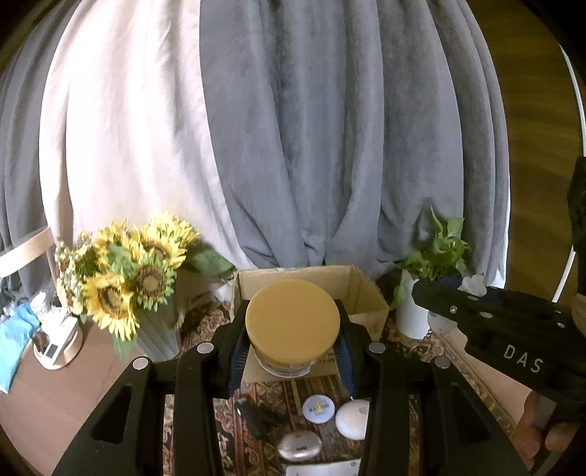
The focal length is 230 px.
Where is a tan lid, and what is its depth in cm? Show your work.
Position in the image: (292, 318)
Edge pixels: (246, 327), (339, 317)
Size in pixels = √((339 - 246)² + (327 - 317)²) = 94 px
Physical size ≈ 3.8 cm
Depth = focal length × physical size / size in pixels = 230 × 3.8 / 94 = 9.3 cm
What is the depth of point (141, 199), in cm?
38.1
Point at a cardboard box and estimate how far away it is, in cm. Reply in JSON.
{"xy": [348, 290], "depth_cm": 44.8}
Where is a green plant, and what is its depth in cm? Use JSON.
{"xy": [442, 258], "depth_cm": 35.7}
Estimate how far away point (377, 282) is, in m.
0.574
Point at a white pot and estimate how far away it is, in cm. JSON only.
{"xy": [410, 318], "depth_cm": 41.4}
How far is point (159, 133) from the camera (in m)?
0.315
